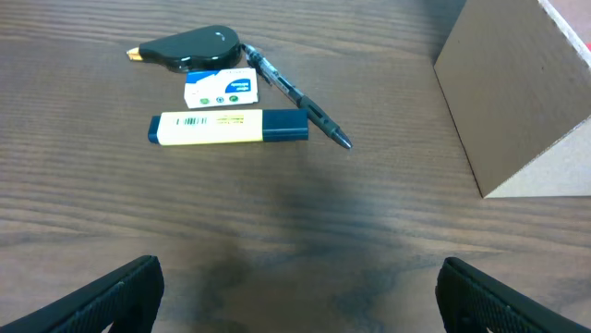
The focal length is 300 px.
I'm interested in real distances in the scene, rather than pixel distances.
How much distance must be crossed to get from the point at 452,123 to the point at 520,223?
3.46 inches

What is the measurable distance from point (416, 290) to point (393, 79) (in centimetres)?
17.7

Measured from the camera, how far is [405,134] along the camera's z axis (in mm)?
235

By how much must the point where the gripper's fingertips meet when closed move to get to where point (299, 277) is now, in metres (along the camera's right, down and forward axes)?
(0.002, 0.032, 0.084)

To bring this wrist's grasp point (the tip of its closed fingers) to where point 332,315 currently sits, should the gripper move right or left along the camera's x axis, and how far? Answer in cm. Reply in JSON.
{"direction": "right", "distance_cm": 2.1}

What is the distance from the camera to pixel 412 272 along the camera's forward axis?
0.597ft

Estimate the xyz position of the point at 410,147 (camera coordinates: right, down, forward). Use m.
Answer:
(0.086, -0.015, 0.229)

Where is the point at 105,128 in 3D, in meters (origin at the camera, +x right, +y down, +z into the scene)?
(-0.149, -0.030, 0.230)

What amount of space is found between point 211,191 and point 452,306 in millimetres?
160

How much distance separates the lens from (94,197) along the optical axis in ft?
0.66

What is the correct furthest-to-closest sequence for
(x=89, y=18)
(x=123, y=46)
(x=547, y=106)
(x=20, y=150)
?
(x=89, y=18) > (x=123, y=46) > (x=20, y=150) > (x=547, y=106)

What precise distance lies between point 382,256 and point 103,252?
0.565 ft

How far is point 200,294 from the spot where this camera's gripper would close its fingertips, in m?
0.10

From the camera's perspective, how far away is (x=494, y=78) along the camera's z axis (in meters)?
0.19

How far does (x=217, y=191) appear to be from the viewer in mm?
205

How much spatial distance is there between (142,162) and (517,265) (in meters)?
0.26

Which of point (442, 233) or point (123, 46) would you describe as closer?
point (442, 233)

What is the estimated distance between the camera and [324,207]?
202 millimetres

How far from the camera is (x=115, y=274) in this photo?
0.08m

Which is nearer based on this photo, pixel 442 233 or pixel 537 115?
pixel 537 115

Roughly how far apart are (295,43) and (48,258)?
25.3cm

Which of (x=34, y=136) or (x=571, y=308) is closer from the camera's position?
(x=571, y=308)

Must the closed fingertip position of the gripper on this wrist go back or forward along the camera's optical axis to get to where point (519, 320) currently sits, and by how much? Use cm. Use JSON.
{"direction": "back", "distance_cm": 3.4}

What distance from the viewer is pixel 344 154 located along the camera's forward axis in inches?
8.82

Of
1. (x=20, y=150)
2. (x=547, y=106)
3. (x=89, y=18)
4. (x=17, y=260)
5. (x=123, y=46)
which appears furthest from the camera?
(x=89, y=18)

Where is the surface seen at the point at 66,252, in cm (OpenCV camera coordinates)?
(-14.2, 5.3, 18.2)

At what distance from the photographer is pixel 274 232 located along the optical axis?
0.19m
